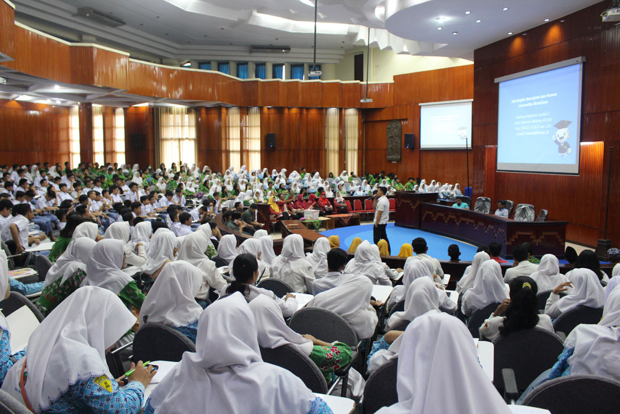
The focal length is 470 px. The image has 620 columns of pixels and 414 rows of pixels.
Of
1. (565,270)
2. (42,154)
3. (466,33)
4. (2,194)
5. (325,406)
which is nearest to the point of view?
(325,406)

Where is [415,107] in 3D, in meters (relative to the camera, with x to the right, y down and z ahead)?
(4.29, -4.05, 18.91)

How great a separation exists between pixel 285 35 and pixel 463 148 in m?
9.00

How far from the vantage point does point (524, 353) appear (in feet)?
8.94

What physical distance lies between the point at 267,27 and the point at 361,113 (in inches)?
217

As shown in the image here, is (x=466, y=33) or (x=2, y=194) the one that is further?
(x=466, y=33)

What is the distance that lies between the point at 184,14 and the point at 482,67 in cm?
1074

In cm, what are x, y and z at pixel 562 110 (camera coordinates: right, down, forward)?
(520, -199, 960)

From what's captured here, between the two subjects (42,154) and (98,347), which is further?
(42,154)

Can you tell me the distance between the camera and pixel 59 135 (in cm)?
1966

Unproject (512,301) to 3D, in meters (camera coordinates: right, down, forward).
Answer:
(1.20, 0.56, 2.76)

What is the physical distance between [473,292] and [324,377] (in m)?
1.83

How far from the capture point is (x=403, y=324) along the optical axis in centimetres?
301

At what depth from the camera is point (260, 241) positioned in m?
5.98

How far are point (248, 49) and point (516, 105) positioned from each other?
14.6 m

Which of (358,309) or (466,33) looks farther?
(466,33)

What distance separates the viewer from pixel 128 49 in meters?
20.2

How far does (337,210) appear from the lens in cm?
1327

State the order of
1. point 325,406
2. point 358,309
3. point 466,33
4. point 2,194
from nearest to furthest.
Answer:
point 325,406 < point 358,309 < point 2,194 < point 466,33

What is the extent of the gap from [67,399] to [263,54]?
73.1 feet

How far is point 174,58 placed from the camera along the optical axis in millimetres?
22188

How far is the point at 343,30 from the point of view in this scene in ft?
64.4

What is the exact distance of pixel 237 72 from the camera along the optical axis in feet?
75.9
